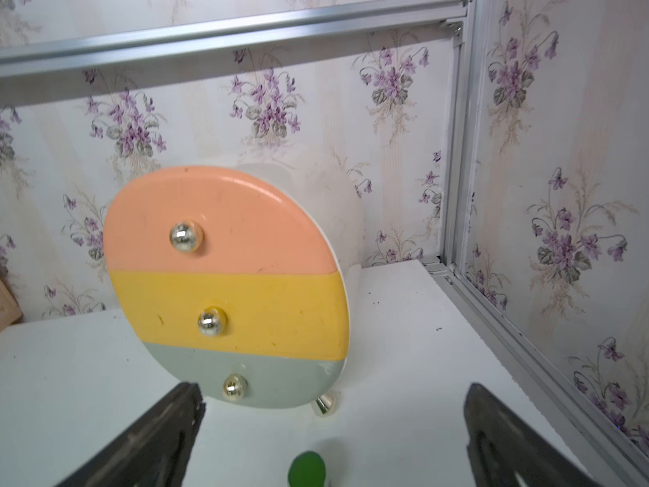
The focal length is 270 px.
From the lens, pixel (x=12, y=384) is about 0.383 metres away.
Measured in 3D, the distance from pixel (x=126, y=362) to pixel (x=441, y=266) is 0.560 metres.
Pixel (x=458, y=365) has a depth from the camera of 0.330 metres.
The range from the camera to pixel (x=441, y=266) is 0.553 metres.
The distance from the camera to the green can at (x=306, y=468) is 0.225 metres.
From the viewpoint of this photo, pixel (x=126, y=362) is 0.395 metres away.
